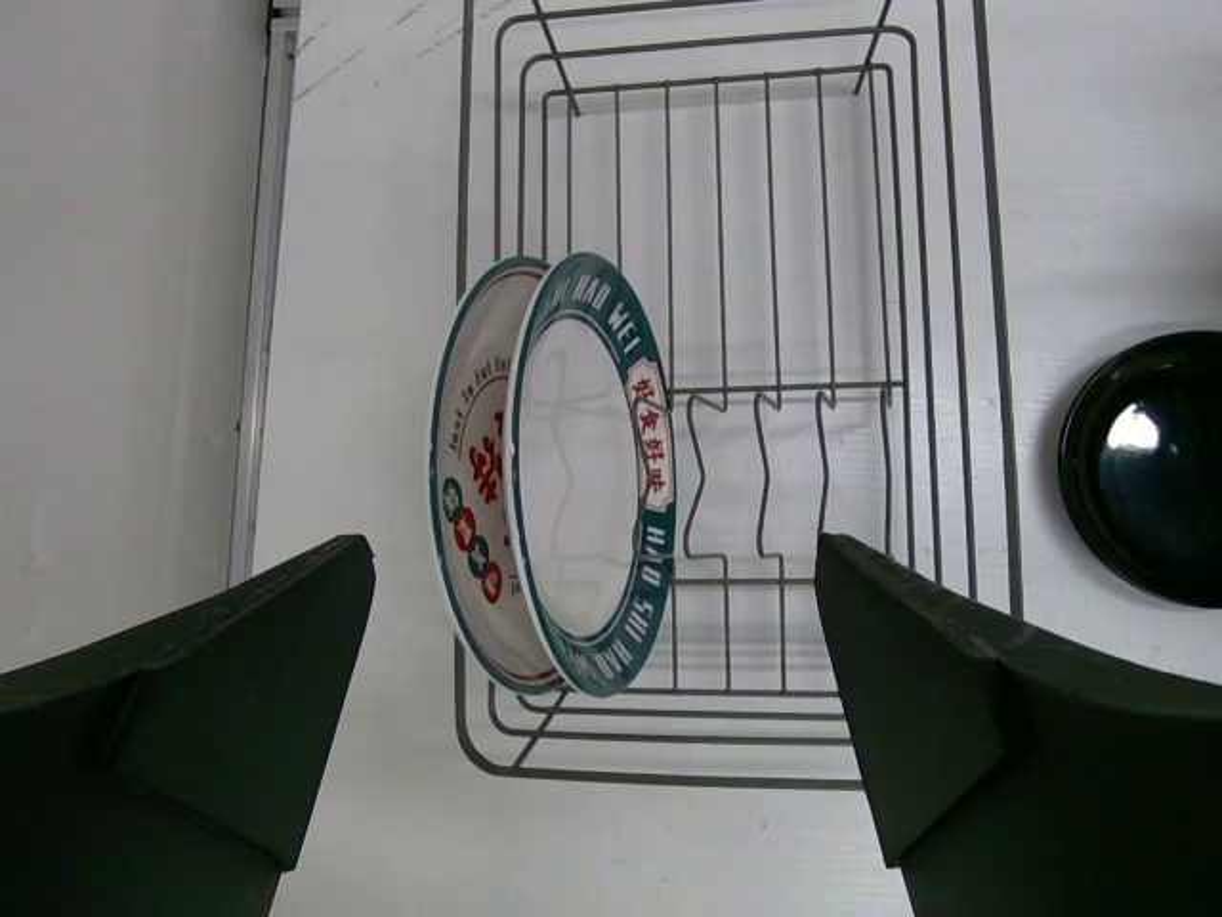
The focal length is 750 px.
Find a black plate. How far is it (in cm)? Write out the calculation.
Location: (1142, 425)
Endpoints: (1140, 344), (1140, 587)
Span in pixels = 587 − 344 = 243 px
Real span ≈ 13.4 cm
Distance = focal length × real span / span in pixels = 750 × 13.4 / 243 = 41.4 cm
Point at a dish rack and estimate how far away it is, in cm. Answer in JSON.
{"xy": [778, 161], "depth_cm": 45.9}
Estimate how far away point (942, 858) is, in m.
0.092
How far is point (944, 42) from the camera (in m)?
0.452
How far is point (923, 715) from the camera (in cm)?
9.8
